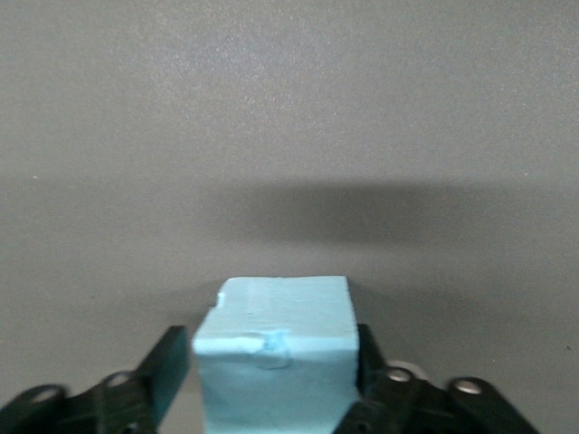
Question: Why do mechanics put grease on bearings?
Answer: Grease reduces friction and wear between the moving parts.

Question: What's the z-distance of point [149, 400] from the camera?
Answer: Approximately 0.115m

Question: What's the distance from my viewpoint to point [76, 410]?
Answer: Approximately 0.104m

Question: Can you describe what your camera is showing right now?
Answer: My black gripper fingers are on either side of a light blue block, with a plain grey surface behind it.

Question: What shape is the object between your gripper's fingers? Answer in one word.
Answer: Cube

